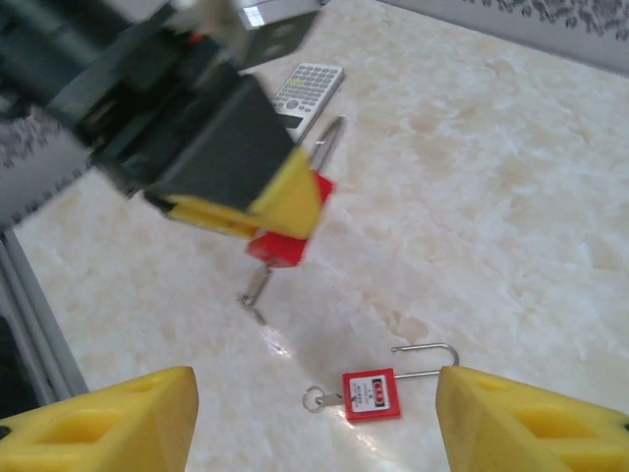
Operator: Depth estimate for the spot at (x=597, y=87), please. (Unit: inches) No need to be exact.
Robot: 19in.
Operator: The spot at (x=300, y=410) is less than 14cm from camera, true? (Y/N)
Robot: N.
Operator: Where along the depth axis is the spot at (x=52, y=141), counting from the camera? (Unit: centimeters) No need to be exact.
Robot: 62cm.
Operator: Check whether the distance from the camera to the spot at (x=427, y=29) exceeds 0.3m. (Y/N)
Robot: Y.
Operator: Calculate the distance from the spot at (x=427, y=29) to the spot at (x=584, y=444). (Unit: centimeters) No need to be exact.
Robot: 68cm.
